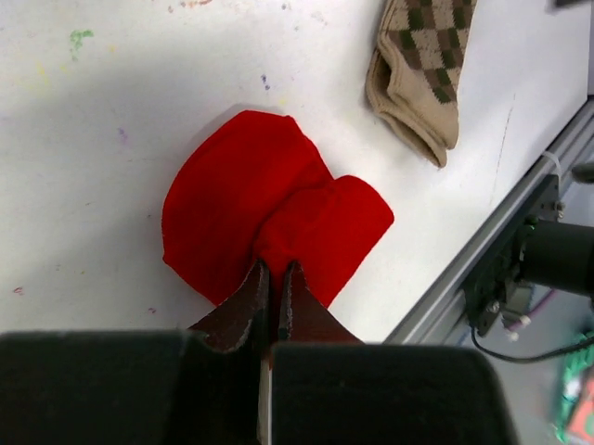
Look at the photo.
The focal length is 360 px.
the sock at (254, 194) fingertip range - 3 centimeters.
